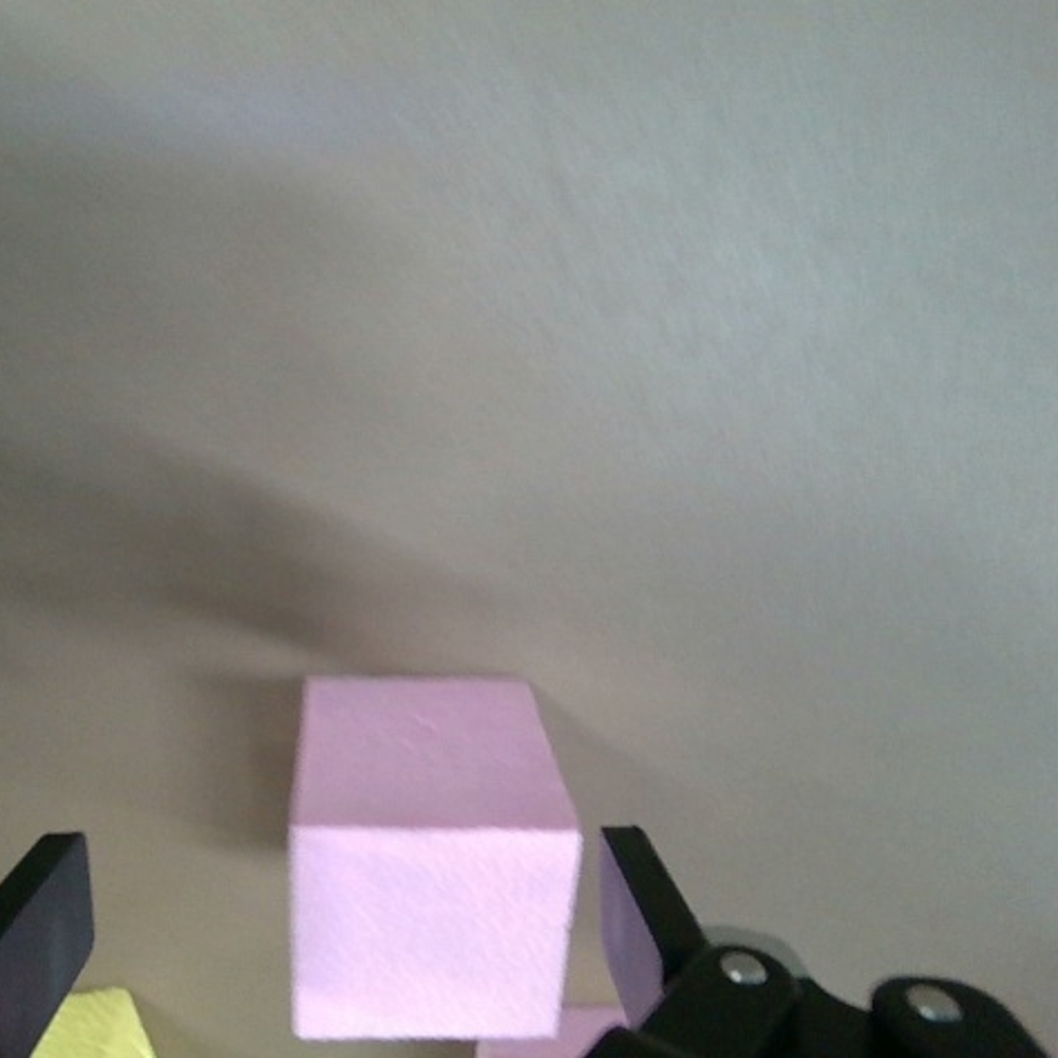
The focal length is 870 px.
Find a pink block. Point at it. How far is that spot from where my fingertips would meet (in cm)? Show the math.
Where the fingertips would meet: pixel (346, 839), depth ≈ 16.4 cm
Pink block: pixel (435, 839), depth ≈ 17.7 cm
Forward = object depth - fingertip depth = 17.7 - 16.4 = 1.3 cm
Right of the fingertips ≈ 1.7 cm
Down from the fingertips ≈ 0.5 cm
Total distance = sqrt(forward^2 + right^2 + down^2) = sqrt(1.3^2 + 1.7^2 + 0.5^2) = 2.2 cm
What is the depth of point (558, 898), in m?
0.183
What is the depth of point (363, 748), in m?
0.200
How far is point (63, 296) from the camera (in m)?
0.196
